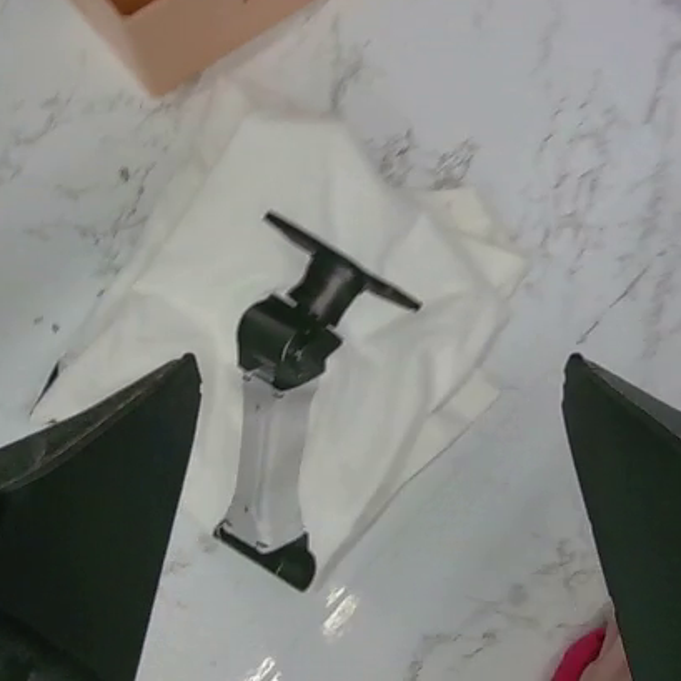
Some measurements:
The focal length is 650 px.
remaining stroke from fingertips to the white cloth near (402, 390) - 13 cm
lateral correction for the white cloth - Right
